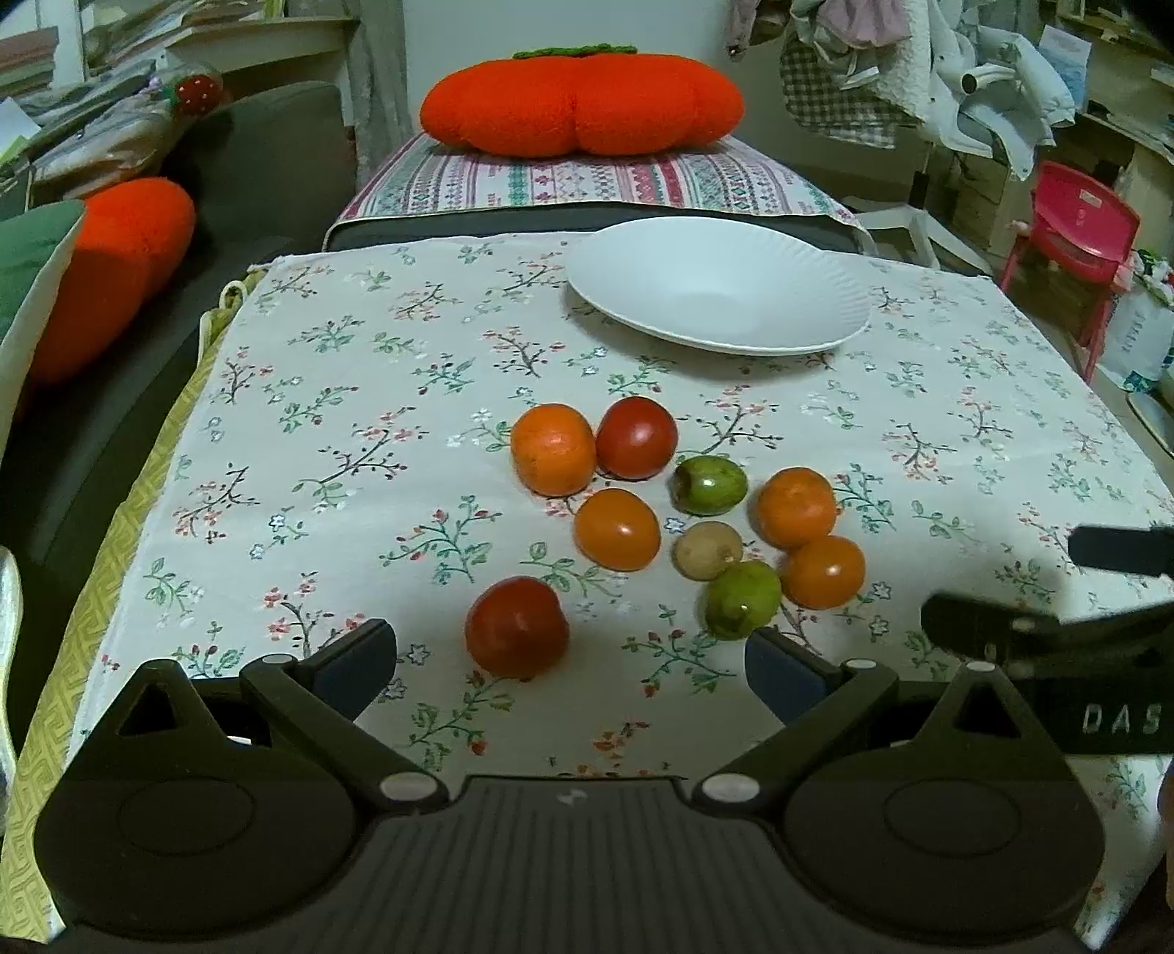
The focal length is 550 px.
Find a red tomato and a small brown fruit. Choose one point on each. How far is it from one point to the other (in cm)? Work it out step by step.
Red tomato: at (636, 438), depth: about 25.3 cm
Small brown fruit: at (708, 549), depth: about 21.7 cm
Offset in the image plane: about 5.5 cm
Depth offset = 25.3 - 21.7 = 3.6 cm
Distance = sqrt(offset in the image plane^2 + depth offset^2) = sqrt(5.5^2 + 3.6^2) = 6.6 cm
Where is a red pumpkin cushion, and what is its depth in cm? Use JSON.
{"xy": [579, 100], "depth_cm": 41.1}
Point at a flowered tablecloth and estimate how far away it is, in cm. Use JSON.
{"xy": [352, 410], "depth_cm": 30.7}
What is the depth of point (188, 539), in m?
0.238
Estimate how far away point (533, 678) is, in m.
0.199
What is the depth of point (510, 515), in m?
0.252
